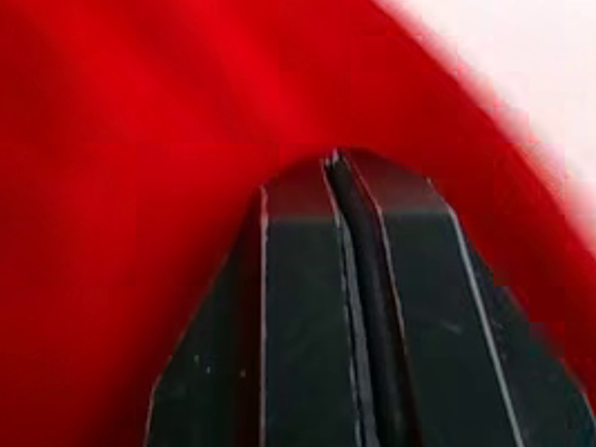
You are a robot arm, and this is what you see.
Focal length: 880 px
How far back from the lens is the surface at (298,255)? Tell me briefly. The depth at the surface at (298,255) is 7.0 centimetres.
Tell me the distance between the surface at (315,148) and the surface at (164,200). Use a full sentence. A straight line from the surface at (315,148) to the surface at (164,200) would be 1.7 centimetres long.
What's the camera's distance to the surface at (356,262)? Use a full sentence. The range from the camera to the surface at (356,262) is 7.0 centimetres.
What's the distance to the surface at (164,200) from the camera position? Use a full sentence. As far as I can tell, the surface at (164,200) is 8.9 centimetres from the camera.
